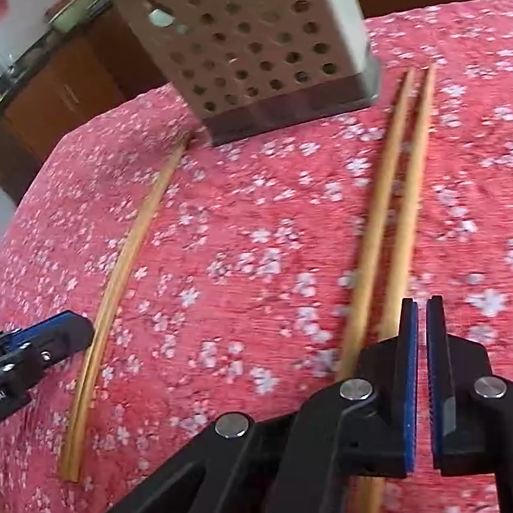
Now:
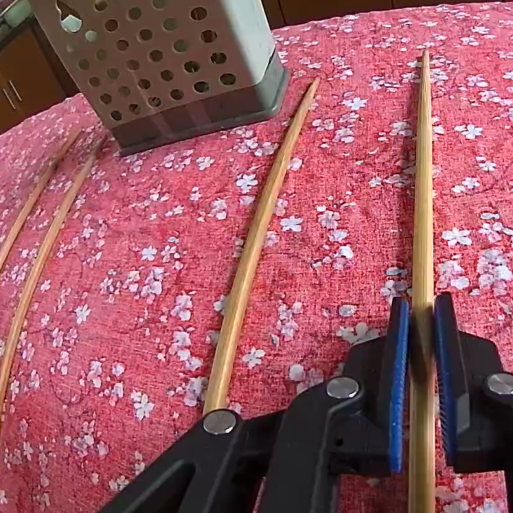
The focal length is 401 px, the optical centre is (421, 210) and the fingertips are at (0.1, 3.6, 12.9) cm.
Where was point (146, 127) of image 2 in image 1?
[242, 116]
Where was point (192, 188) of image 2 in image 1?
[300, 172]
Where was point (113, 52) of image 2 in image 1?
[208, 45]
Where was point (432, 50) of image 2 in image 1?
out of view
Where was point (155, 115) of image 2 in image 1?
[251, 105]
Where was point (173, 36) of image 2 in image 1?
[273, 28]
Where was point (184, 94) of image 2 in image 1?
[285, 83]
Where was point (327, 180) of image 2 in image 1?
[440, 161]
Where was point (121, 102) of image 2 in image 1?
[216, 92]
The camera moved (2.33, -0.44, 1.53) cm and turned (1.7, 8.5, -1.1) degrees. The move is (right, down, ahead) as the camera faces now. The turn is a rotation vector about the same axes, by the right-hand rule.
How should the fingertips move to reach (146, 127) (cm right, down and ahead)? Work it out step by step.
In image 1: (242, 116)
Lens distortion: too large to triangulate
Estimated depth ≈ 20.7 cm
Right of the camera ≈ -17.5 cm
Down from the camera ≈ -5.3 cm
Offset = (right, down, depth) − fingertips = (-17.5, -5.3, 20.7) − (0.1, 3.6, 12.9) = (-17.6, -8.9, 7.8) cm
Would closing now pinch that exact spot? no
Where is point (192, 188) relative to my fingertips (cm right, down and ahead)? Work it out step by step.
In image 1: (300, 172)
Lens distortion: too large to triangulate
Estimated depth ≈ 18.5 cm
Right of the camera ≈ -12.0 cm
Down from the camera ≈ -1.1 cm
Offset = (right, down, depth) − fingertips = (-12.0, -1.1, 18.5) − (0.1, 3.6, 12.9) = (-12.1, -4.7, 5.6) cm
Would closing now pinch that exact spot? no
